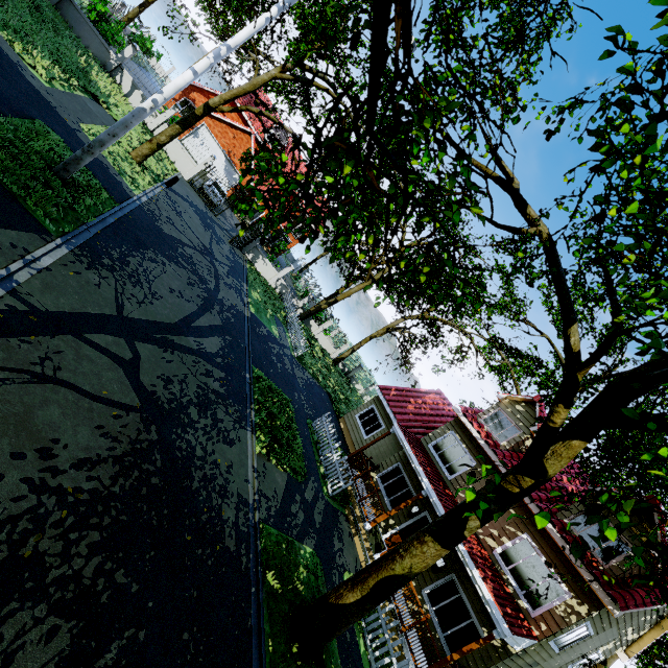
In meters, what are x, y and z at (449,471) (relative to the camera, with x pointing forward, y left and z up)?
(14.97, -5.17, -6.15)

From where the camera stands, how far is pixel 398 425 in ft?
50.9

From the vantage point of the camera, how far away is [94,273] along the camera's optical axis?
8.13 meters

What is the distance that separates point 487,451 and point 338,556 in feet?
24.8

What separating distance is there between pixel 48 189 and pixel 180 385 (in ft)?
19.3

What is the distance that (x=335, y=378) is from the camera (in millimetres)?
28906

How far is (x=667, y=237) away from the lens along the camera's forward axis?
9336 mm

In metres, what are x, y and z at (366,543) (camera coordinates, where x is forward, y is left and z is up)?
(12.59, -1.24, -7.89)

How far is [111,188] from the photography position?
11.7m

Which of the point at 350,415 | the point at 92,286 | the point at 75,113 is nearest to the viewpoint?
the point at 92,286

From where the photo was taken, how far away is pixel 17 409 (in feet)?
15.7

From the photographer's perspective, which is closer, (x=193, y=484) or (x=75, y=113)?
(x=193, y=484)

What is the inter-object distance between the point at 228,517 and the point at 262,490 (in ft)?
6.27

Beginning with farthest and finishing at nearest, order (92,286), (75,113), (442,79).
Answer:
(75,113) → (92,286) → (442,79)

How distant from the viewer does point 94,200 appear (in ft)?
33.2

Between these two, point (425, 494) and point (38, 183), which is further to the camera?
point (425, 494)

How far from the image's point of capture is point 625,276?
3586 mm

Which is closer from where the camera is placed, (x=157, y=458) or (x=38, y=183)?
(x=157, y=458)

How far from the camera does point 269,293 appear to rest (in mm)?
25625

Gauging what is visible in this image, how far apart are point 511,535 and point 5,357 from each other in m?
15.2

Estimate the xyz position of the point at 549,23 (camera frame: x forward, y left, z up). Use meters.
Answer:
(9.88, -6.37, 9.18)

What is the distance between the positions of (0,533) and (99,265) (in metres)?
6.54

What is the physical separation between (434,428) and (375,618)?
10953mm
